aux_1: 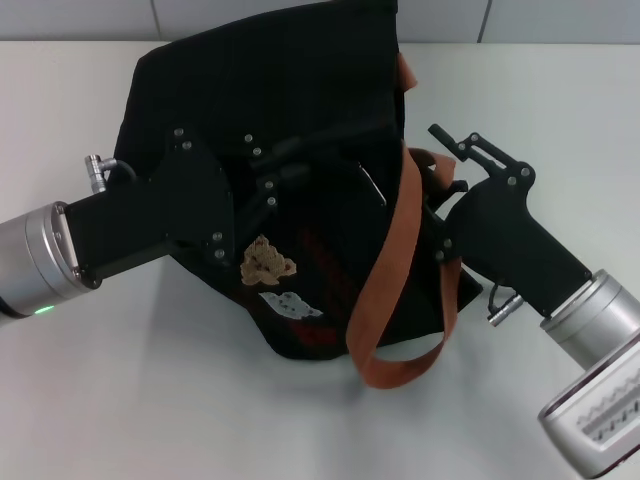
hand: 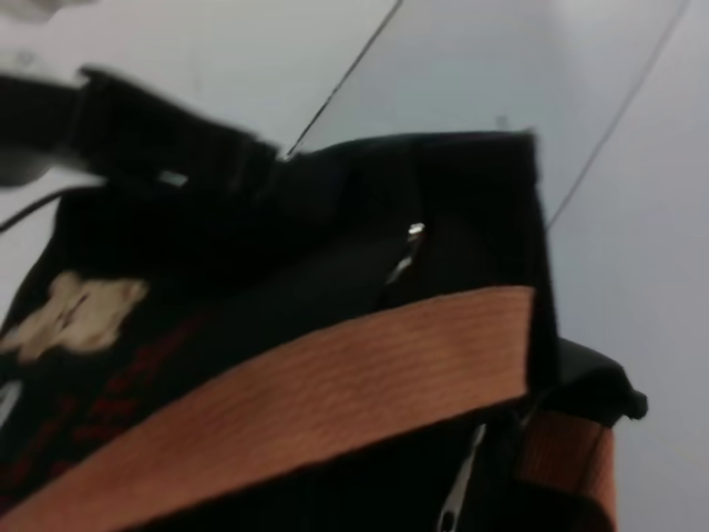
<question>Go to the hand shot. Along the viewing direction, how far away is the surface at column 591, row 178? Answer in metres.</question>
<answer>Roughly 0.610 m.</answer>
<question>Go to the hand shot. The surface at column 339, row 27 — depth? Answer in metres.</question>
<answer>Roughly 0.806 m.</answer>
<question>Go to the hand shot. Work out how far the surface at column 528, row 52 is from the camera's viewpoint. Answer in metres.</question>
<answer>Roughly 0.705 m.</answer>
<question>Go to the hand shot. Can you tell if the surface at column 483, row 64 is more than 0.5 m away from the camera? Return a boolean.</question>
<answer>True</answer>
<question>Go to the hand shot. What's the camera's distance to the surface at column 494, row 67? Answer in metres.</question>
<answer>Roughly 0.718 m.</answer>
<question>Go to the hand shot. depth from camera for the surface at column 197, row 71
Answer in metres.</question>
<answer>Roughly 0.735 m.</answer>
